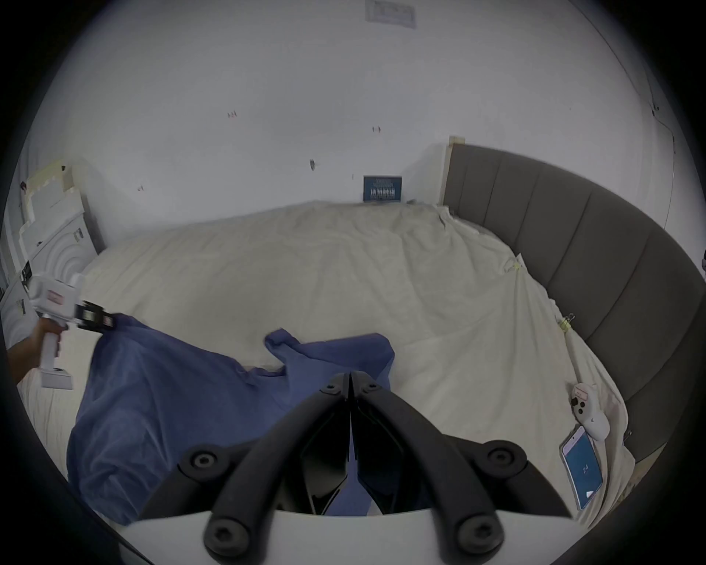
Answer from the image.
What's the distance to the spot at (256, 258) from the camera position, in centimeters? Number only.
48.9
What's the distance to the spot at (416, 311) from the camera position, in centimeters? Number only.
34.2
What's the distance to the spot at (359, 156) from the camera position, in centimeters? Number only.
79.6
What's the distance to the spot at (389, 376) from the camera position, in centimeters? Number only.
25.8
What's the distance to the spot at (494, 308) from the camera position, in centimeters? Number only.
33.3
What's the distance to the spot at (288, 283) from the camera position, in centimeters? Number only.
40.9
